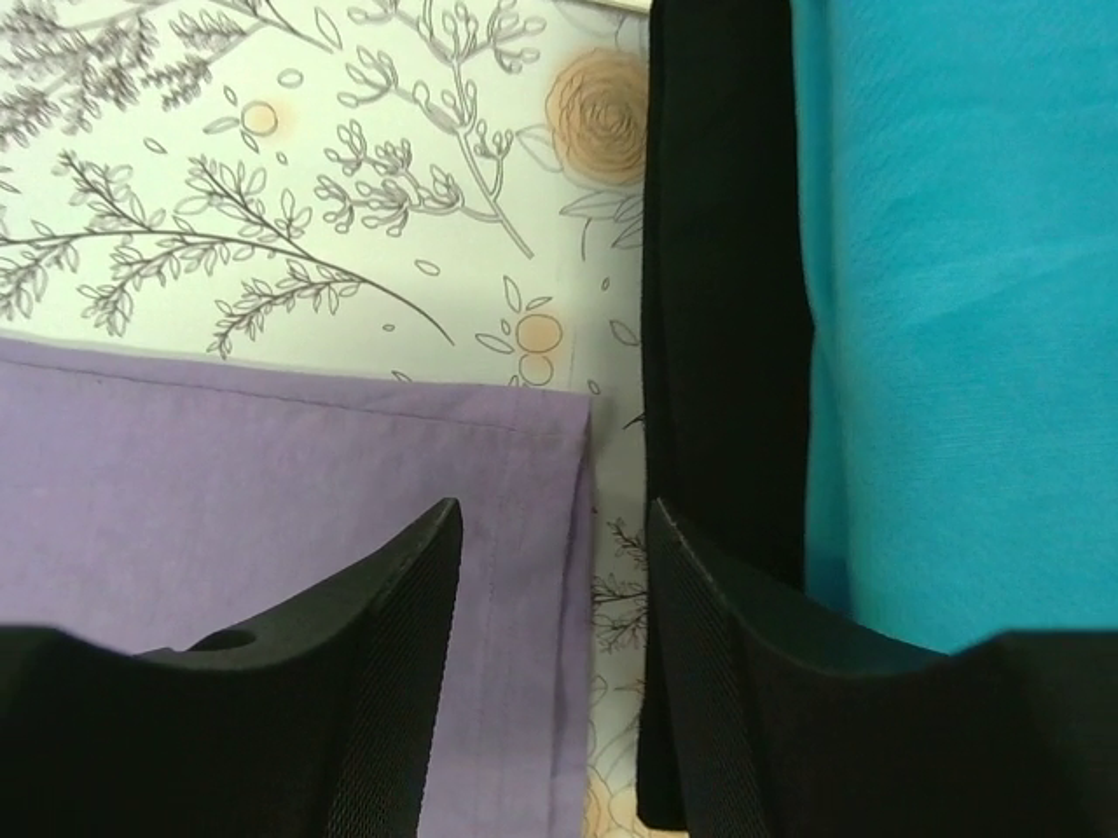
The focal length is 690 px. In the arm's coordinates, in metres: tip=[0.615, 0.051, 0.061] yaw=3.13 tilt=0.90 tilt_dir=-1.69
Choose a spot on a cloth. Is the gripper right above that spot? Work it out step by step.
Cloth: pixel (180, 493)
Spot straight below the gripper: (534, 498)
Offset right in the picture ≈ -0.094 m
Offset up in the picture ≈ 0.002 m
Picture right, in the arm's axes = (cos(yaw), sin(yaw)) = (cos(3.13), sin(3.13)) = (-1.000, 0.012)
Picture up, in the arm's axes = (-sin(yaw), cos(yaw)) = (-0.012, -1.000)
Move = offset right * picture right + offset up * picture up = -0.094 * (-1.000, 0.012) + 0.002 * (-0.012, -1.000) = (0.094, -0.003) m
Target = tip + move = (0.615, 0.051) + (0.094, -0.003) = (0.709, 0.048) m
Length of the move = sqrt(0.094^2 + (-0.003)^2) = 0.094 m
Lined up (within 0.02 m)? 0.094 >= 0.02, so no
